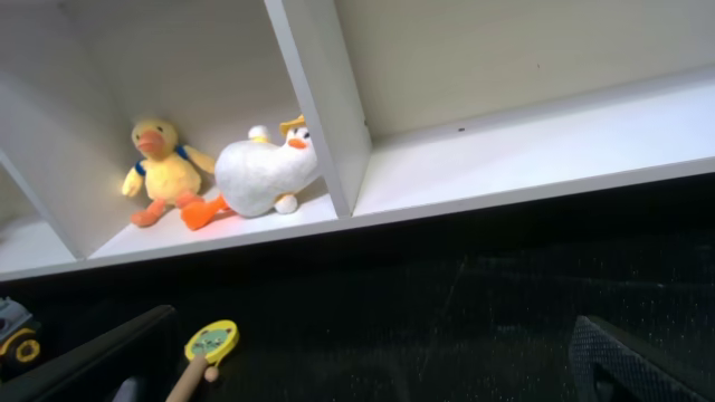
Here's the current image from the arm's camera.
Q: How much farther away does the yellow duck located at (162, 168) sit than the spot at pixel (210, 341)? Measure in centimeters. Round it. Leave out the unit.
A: 11
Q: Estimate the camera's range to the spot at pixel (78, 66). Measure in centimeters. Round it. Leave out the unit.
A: 43
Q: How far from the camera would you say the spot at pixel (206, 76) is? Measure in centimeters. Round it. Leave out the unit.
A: 44
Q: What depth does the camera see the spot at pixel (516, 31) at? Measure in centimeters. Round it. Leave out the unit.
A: 40
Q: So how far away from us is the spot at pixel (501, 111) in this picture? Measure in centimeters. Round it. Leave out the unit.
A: 45
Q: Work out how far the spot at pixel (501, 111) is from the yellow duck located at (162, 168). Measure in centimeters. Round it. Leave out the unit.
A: 42
